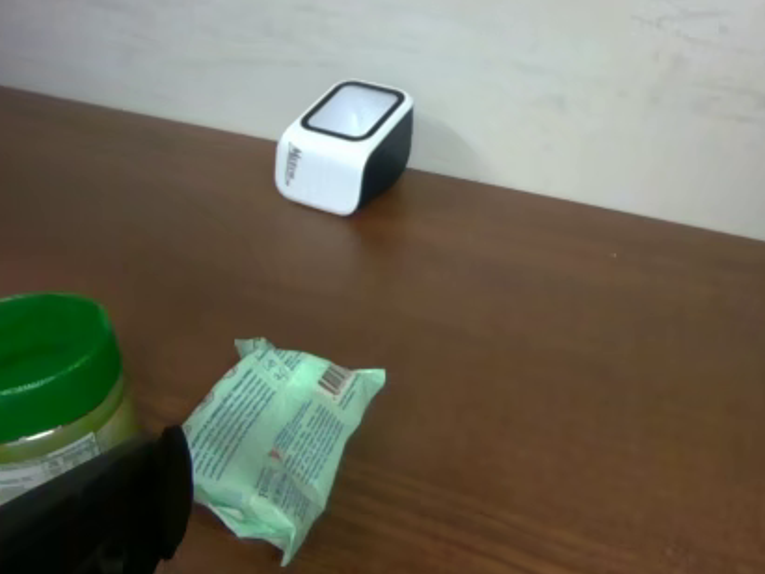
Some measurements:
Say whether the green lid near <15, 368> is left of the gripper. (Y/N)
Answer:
Y.
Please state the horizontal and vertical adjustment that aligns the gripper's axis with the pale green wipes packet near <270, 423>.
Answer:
To line the gripper up with the pale green wipes packet near <270, 423> in its own frame, it should move 0.093 meters to the left and 0.112 meters down.
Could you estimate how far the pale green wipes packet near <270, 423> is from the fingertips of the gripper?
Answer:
Around 0.203 meters to the pale green wipes packet near <270, 423>.
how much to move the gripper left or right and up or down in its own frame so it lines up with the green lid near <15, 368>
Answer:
In gripper coordinates, pointing the fingers straight at the green lid near <15, 368> calls for a shift of 0.159 meters to the left and 0.051 meters down.
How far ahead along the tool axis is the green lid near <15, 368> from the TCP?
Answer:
0.098 meters in the pointing direction.
